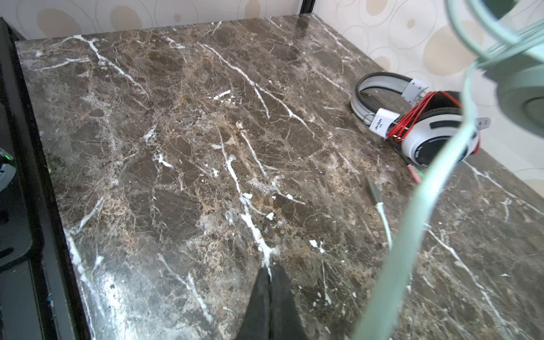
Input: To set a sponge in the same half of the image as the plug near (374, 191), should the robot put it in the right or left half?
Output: right
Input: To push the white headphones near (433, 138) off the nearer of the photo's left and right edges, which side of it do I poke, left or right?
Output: left
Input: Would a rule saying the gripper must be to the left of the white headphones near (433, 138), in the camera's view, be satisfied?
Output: yes
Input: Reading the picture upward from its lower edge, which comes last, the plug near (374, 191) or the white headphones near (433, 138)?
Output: the white headphones
